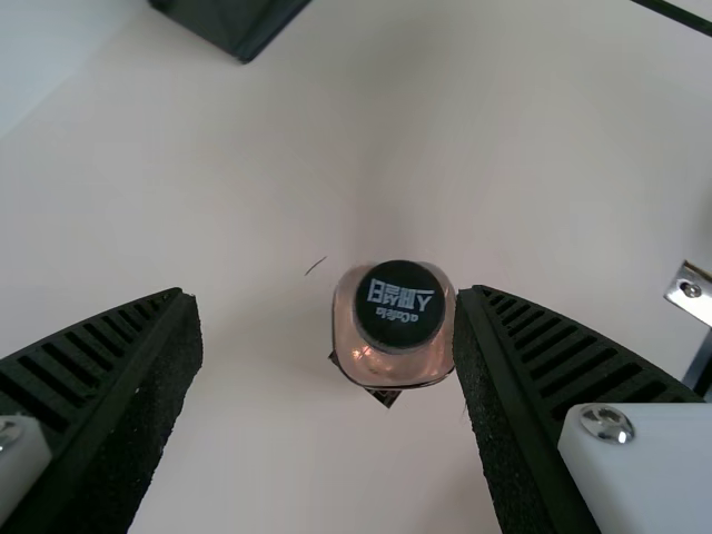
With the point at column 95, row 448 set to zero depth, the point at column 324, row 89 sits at 13.4in.
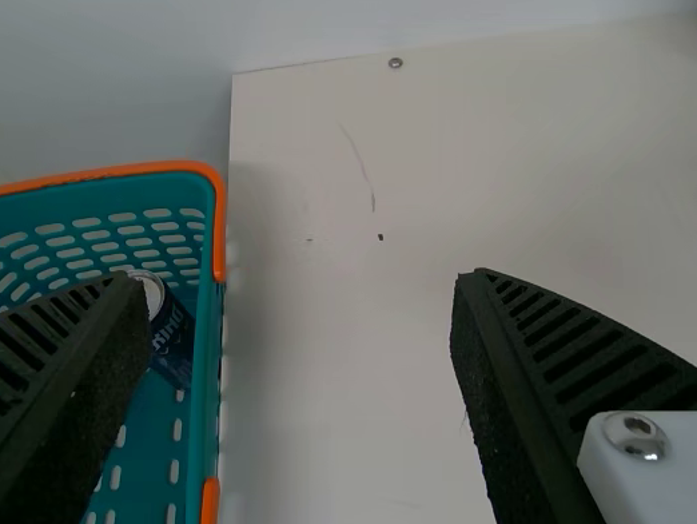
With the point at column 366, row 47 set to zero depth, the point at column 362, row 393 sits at -6.2in.
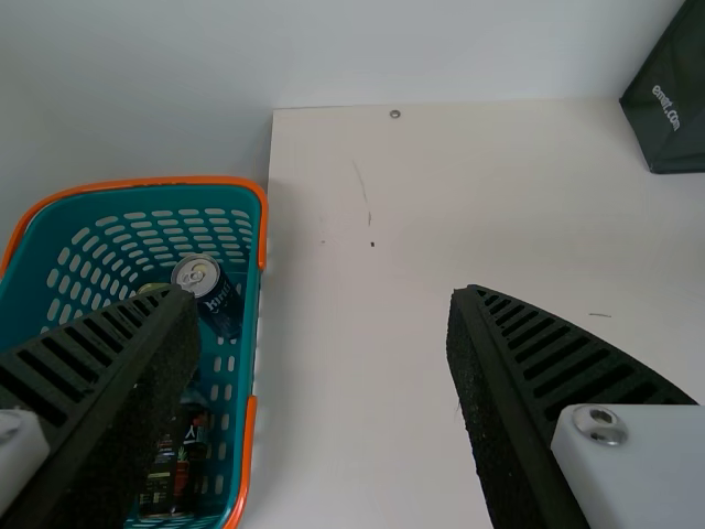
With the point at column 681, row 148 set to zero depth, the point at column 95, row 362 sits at -16.7in.
